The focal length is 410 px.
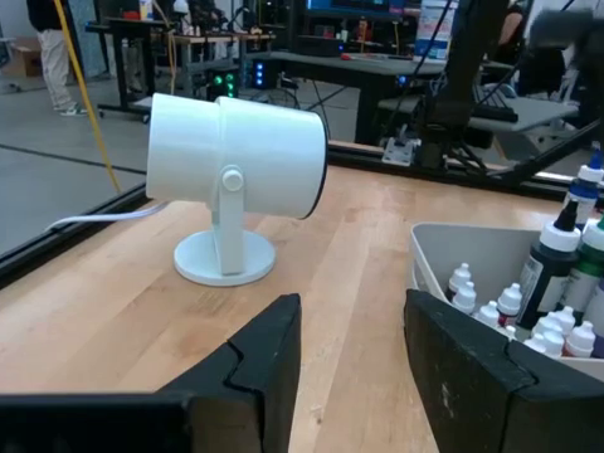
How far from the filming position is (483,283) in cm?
37.7

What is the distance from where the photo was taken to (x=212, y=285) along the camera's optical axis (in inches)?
14.89

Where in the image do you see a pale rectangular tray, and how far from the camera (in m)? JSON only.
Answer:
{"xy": [441, 257], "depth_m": 0.377}

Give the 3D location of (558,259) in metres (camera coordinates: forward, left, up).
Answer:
(0.318, -0.204, -0.027)

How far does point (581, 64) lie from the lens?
0.954 feet

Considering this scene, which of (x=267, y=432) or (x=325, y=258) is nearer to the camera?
(x=267, y=432)

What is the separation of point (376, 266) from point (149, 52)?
3.629 metres

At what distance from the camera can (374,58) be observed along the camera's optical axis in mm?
1285

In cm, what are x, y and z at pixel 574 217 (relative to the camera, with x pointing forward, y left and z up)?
(31.6, -21.6, 0.7)

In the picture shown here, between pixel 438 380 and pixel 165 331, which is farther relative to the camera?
pixel 165 331

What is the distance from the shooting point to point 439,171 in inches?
28.12

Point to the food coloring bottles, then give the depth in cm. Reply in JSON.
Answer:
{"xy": [554, 296], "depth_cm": 33.0}

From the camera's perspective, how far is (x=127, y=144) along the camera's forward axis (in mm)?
3184

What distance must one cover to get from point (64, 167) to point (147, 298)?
112.62 inches

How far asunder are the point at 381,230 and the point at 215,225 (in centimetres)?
22.3

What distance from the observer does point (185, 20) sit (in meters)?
3.258

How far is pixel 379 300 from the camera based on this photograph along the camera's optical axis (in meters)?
0.375

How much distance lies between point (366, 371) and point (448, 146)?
526mm
